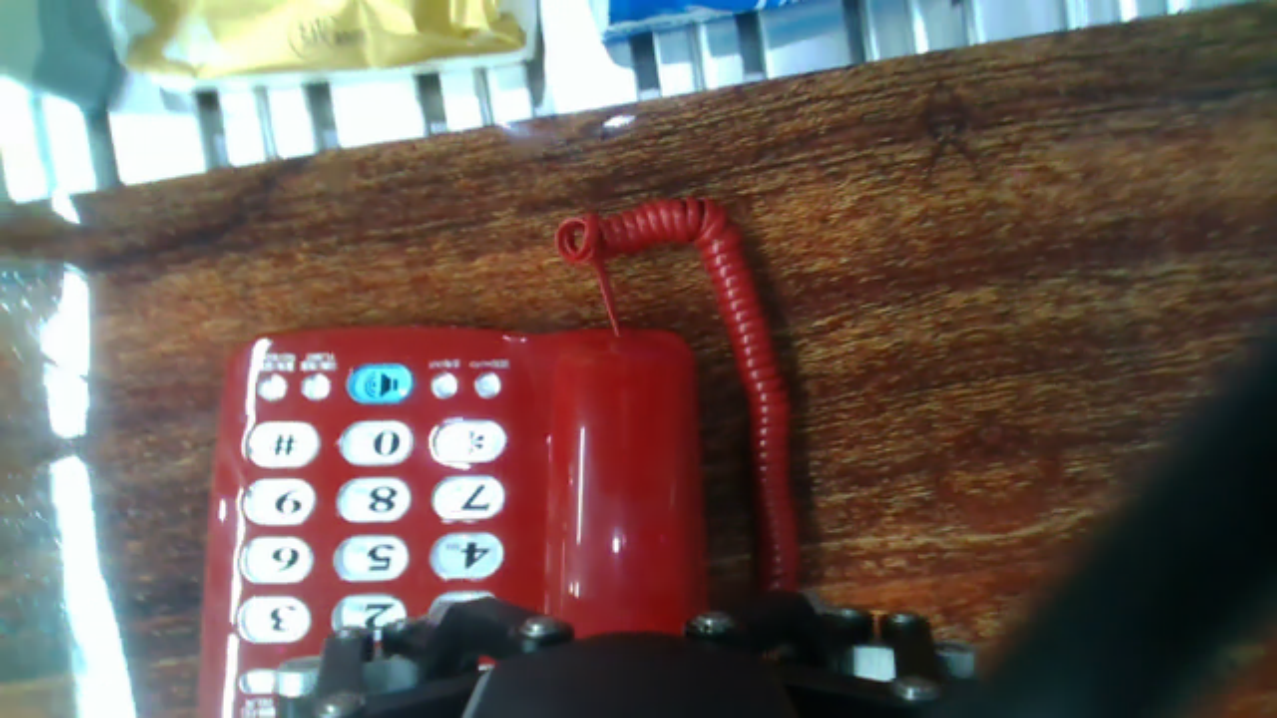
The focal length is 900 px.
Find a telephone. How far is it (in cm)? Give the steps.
Location: (459, 465)
Edges: (211, 511), (783, 392)
Span in pixels = √((783 − 211)² + (511 − 392)²) = 584 px
True span ≈ 19.6 cm
Distance = focal length × true span ÷ span in pixels = 900 × 19.6 ÷ 584 = 30.2 cm
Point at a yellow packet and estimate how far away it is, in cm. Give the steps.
Location: (214, 38)
Edges: (134, 39), (523, 39)
Span in pixels = 523 − 134 = 389 px
True span ≈ 12.7 cm
Distance = focal length × true span ÷ span in pixels = 900 × 12.7 ÷ 389 = 29.4 cm
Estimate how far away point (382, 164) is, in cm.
32.7
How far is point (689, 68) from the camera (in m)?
0.331
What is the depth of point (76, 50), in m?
0.302
